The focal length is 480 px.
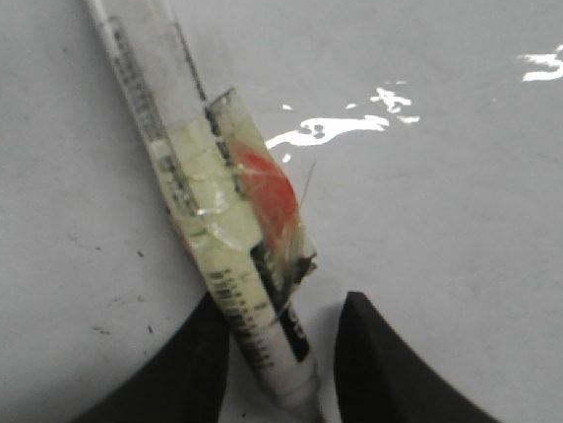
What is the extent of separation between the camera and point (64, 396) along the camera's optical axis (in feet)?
0.420

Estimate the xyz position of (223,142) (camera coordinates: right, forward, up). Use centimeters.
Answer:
(-1.2, 10.4, 1.5)

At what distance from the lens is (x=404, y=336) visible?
14.0cm

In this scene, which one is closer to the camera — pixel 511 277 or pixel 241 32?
pixel 241 32

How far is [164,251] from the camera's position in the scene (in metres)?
0.125

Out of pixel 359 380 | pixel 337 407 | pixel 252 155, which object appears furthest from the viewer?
pixel 337 407

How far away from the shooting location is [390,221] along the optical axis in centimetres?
13.3

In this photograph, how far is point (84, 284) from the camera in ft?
0.404

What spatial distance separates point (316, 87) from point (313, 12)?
0.060 feet

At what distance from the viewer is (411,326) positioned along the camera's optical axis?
140 millimetres

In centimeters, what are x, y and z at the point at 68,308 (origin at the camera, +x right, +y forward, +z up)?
(-5.3, 12.4, -2.4)

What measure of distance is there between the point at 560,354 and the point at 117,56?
14.7 cm

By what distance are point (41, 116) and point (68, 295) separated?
4.4cm

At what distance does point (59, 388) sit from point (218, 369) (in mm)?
59

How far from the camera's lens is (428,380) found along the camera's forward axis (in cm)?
7.9

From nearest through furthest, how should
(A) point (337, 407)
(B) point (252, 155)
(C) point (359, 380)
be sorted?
(C) point (359, 380) → (B) point (252, 155) → (A) point (337, 407)

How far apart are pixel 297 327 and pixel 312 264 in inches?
0.84

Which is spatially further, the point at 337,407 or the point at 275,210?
the point at 337,407

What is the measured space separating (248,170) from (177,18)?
41mm

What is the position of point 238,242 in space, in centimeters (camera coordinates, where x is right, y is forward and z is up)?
(-0.9, 10.1, -0.6)

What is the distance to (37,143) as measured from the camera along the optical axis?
11.6cm

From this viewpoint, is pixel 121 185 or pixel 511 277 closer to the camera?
pixel 121 185

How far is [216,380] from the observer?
0.090m
